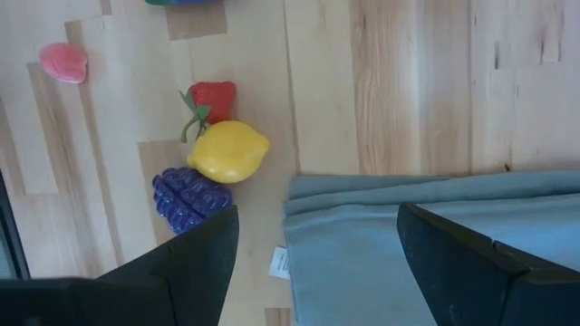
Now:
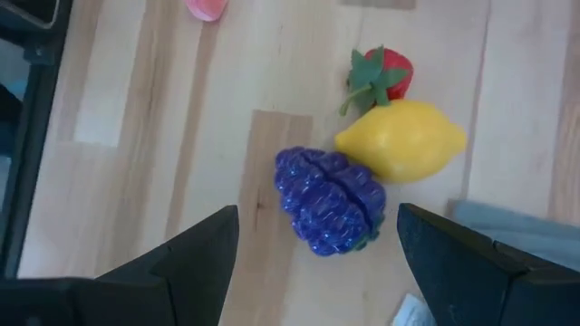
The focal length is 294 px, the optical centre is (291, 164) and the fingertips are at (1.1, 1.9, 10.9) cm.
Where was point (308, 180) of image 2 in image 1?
[167, 199]
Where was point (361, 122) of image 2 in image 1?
[195, 147]
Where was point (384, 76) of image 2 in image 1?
[199, 109]
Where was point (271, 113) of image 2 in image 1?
[149, 142]
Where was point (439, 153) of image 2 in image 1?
[252, 159]
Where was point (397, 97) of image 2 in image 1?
[218, 120]
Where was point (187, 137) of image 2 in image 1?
[100, 174]
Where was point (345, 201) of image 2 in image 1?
[188, 212]
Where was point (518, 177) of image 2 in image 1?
[334, 148]
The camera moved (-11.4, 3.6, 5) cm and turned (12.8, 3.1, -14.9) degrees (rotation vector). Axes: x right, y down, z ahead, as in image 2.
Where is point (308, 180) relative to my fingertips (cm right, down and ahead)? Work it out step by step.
Match in image 1: (167, 199)
Lens distortion: small
With the camera's turn undone = (167, 199) rotated by (-12.8, -3.1, 14.9) degrees = (128, 231)
Shift in x = 128 - 308 = -180 px
Pixels from centre = 128 - 291 = -163 px
Depth = (focal length × move right - pixels from centre × move ahead) / shift = (294 × (-11.4) - (-163) × 5) / (-180) = (-3351.6 - (-815)) / (-180) = -2536.6 / (-180) = 14.1 cm
Right of the camera = (x - centre x) × depth / focal length = (308 - 291) × 14.1 / 294 = 0.8 cm
Down from the camera = (y - centre y) × depth / focal length = (180 - 164) × 14.1 / 294 = 0.8 cm
Offset = (right, down, depth) - fingertips = (0.8, 0.8, 14.1) - (1.1, 1.9, 10.9) = (-0.3, -1.1, 3.2) cm
If I closed now, would that point be between the fingertips? no
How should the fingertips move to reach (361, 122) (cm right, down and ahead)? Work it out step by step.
Match in image 1: (195, 147)
Lens distortion: small
With the camera's turn undone = (195, 147) rotated by (-12.8, -3.1, 14.9) degrees = (176, 186)
Shift in x = 176 - 361 = -185 px
Pixels from centre = 176 - 291 = -115 px
Depth = (focal length × move right - pixels from centre × move ahead) / shift = (294 × (-11.4) - (-115) × 5) / (-185) = (-3351.6 - (-575)) / (-185) = -2776.6 / (-185) = 15.0 cm
Right of the camera = (x - centre x) × depth / focal length = (361 - 291) × 15.0 / 294 = 3.6 cm
Down from the camera = (y - centre y) × depth / focal length = (122 - 164) × 15.0 / 294 = -2.1 cm
Offset = (right, down, depth) - fingertips = (3.6, -2.1, 15.0) - (1.1, 1.9, 10.9) = (2.5, -4.0, 4.1) cm
If I closed now, would that point be between the fingertips? no
